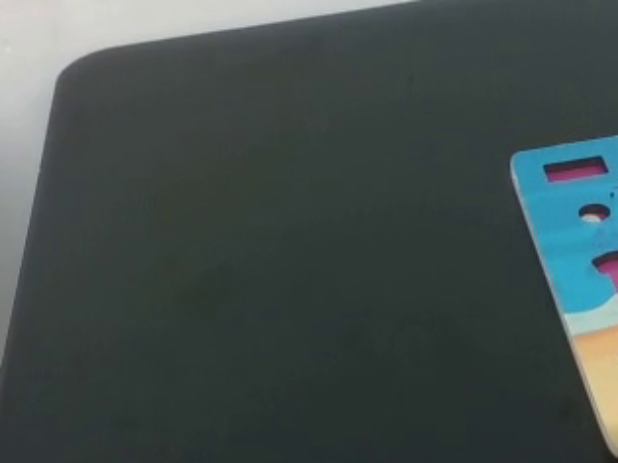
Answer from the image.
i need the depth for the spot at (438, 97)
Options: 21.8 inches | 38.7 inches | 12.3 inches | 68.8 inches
21.8 inches
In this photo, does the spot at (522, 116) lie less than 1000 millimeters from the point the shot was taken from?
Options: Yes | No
Yes
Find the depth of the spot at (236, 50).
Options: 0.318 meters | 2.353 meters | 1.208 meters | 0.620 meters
0.620 meters
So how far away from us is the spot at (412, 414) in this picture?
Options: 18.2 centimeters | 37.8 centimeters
37.8 centimeters
